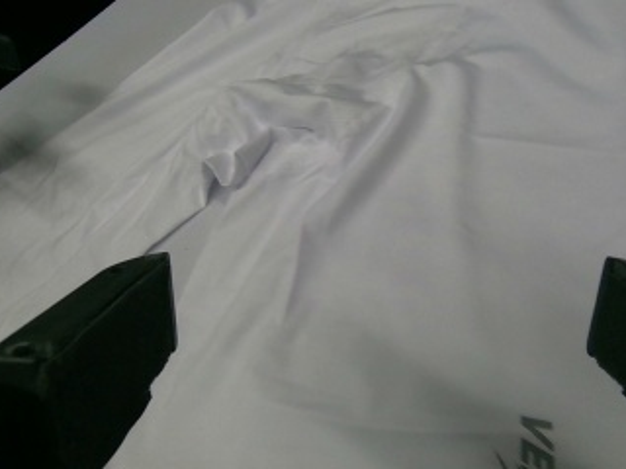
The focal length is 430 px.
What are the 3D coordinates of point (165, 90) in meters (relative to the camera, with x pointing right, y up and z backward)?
(-0.121, 0.118, -0.356)

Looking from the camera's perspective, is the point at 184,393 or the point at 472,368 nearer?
the point at 472,368

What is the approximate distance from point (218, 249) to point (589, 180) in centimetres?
18.1

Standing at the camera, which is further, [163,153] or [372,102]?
[163,153]

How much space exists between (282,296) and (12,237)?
0.758 feet

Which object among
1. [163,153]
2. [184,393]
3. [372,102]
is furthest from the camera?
[163,153]

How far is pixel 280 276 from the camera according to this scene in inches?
8.14

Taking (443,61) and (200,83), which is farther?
(200,83)

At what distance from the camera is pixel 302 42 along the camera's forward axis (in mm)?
317

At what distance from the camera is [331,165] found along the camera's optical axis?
9.11 inches

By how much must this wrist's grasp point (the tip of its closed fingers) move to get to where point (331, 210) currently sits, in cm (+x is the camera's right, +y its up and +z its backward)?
(-0.6, 1.9, -10.6)

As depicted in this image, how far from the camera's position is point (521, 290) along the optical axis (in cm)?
16.0

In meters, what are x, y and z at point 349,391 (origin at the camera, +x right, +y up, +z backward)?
(0.014, -0.061, -0.163)

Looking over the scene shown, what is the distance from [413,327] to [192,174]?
0.176 m

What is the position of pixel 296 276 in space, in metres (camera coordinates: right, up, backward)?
(-0.008, -0.020, -0.203)

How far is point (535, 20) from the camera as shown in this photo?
24.3cm

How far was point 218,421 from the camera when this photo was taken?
177 mm

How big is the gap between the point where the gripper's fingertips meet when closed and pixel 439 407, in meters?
0.072

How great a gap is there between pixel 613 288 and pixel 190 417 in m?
0.166

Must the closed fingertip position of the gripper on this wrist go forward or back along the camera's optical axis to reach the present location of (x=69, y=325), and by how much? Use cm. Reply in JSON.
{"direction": "back", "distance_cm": 4.7}

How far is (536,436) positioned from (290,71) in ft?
0.866

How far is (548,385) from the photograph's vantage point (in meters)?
0.139

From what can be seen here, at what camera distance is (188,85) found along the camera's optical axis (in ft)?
1.138

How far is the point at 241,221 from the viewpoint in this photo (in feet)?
0.778

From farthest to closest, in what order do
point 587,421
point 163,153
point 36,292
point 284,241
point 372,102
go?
point 163,153 > point 36,292 > point 372,102 > point 284,241 > point 587,421

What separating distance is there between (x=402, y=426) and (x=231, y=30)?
351 millimetres

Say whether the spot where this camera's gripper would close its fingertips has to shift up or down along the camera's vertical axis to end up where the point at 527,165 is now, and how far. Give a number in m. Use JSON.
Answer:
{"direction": "up", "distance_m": 0.039}
